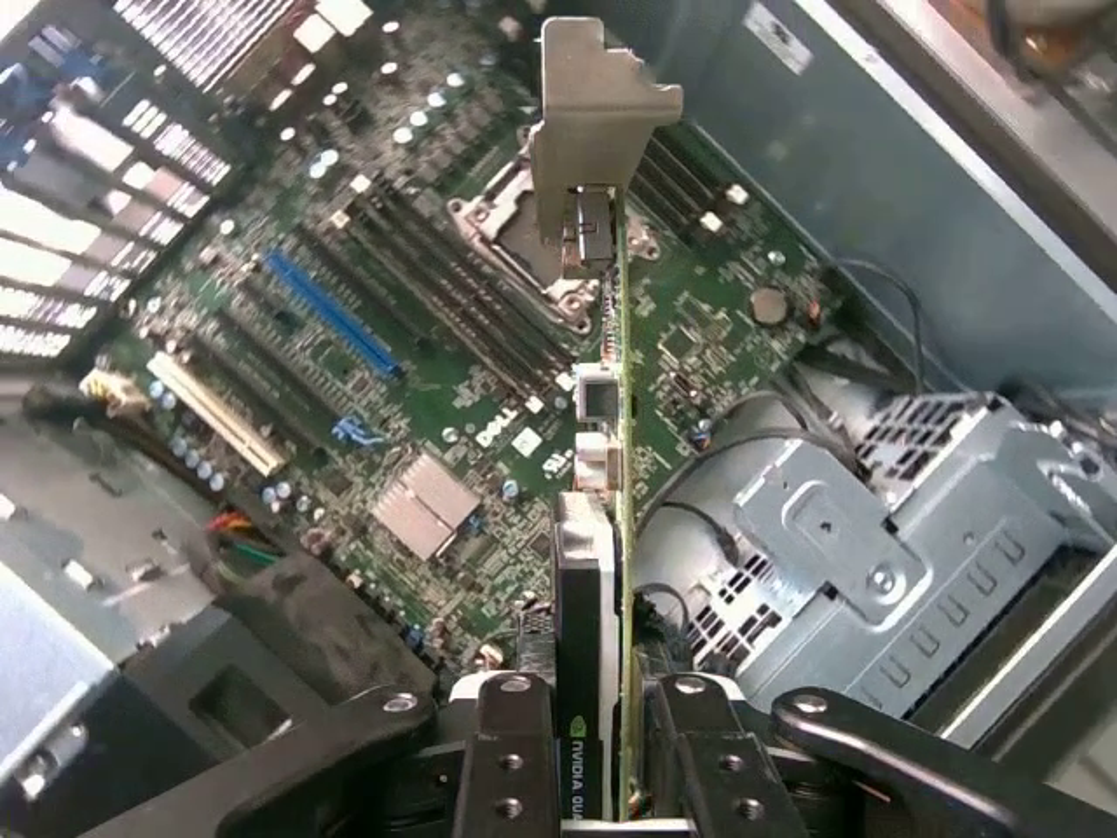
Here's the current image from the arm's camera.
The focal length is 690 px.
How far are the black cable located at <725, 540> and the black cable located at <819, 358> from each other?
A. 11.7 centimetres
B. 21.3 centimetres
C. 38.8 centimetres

A. 11.7 centimetres

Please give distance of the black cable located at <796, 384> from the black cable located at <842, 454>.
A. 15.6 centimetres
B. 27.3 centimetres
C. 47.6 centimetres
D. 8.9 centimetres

D. 8.9 centimetres

